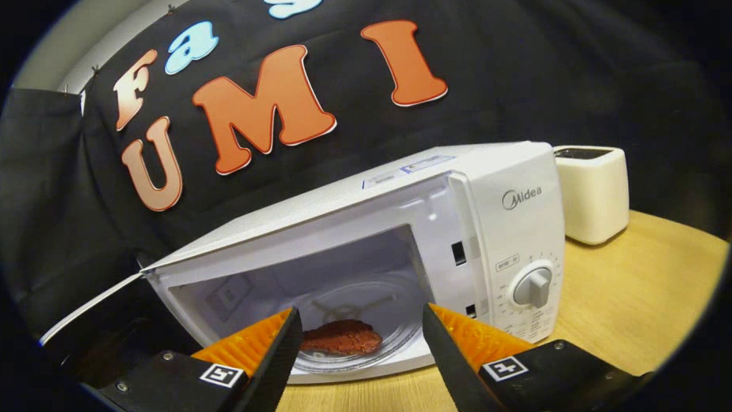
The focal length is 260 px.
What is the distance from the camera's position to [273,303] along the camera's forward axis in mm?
416

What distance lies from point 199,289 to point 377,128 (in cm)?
53.0

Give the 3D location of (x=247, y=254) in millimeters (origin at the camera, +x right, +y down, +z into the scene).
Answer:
(-95, 45, 184)

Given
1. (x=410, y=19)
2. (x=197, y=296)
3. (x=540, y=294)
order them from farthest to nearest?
(x=410, y=19), (x=197, y=296), (x=540, y=294)

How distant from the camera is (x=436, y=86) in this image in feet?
1.856

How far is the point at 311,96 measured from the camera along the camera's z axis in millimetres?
566

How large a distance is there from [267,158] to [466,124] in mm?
524

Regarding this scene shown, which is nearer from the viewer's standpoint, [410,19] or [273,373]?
[273,373]

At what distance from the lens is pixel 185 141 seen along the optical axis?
0.559 m

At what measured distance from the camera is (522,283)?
155mm

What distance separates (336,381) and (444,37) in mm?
890

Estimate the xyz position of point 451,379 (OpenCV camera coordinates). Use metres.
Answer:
(0.040, 0.090, 0.085)

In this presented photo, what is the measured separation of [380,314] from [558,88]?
885mm

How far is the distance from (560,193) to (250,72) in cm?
72.6

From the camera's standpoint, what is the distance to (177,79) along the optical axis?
1.698 feet

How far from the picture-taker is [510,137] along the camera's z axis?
590 millimetres

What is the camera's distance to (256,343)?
9.8cm

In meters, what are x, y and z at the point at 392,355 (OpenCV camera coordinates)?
(0.033, 0.204, 0.252)

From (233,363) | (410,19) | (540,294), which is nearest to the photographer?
(233,363)

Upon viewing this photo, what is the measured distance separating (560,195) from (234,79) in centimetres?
75.1

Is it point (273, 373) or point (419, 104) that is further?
point (419, 104)

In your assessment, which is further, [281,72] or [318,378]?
[281,72]

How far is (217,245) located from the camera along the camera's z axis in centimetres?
18.3
